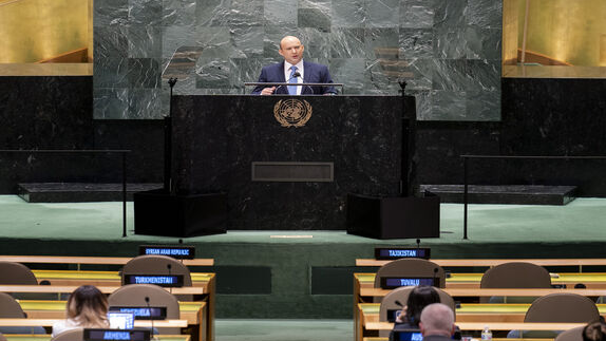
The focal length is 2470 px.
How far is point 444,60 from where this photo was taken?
87.5ft

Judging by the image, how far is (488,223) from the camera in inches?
921

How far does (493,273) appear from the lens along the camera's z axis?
57.5ft

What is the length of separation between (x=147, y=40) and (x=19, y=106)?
1.69 m

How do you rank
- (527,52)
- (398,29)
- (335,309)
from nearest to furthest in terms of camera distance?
1. (335,309)
2. (398,29)
3. (527,52)

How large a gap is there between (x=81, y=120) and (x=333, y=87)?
3.62 m

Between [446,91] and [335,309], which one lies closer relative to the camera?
[335,309]

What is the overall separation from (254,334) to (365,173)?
9.51 ft

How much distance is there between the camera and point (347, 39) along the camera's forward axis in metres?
26.6

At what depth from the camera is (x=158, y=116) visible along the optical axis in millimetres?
26755

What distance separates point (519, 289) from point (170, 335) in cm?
351

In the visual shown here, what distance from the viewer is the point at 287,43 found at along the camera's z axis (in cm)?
2359

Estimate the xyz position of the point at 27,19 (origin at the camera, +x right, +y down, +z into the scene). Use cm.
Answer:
(-386, -212, 3466)

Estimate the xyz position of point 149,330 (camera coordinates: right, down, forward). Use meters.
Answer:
(-0.83, 0.87, 13.39)

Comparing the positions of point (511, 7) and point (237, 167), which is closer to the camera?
point (237, 167)

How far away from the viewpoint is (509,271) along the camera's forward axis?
17.5 meters

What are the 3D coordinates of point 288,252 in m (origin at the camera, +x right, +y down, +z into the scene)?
(-0.12, 0.70, 20.94)

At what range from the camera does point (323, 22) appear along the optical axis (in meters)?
26.6

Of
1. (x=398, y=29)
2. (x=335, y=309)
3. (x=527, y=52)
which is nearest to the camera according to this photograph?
(x=335, y=309)

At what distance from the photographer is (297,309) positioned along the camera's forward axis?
21007 mm

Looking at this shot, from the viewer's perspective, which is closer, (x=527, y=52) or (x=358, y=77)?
(x=358, y=77)

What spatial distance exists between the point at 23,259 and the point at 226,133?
10.1ft

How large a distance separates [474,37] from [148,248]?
8.88 metres
